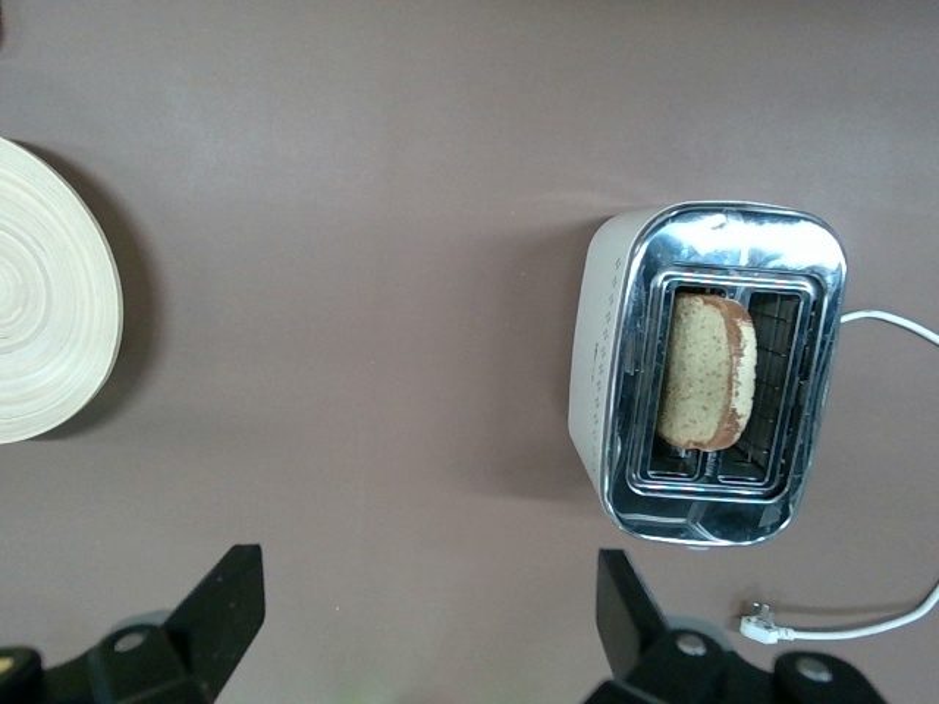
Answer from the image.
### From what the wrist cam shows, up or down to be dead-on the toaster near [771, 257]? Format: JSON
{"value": "up"}

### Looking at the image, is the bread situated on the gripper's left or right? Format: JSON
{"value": "right"}

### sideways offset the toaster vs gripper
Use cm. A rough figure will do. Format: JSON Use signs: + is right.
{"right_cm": 21}

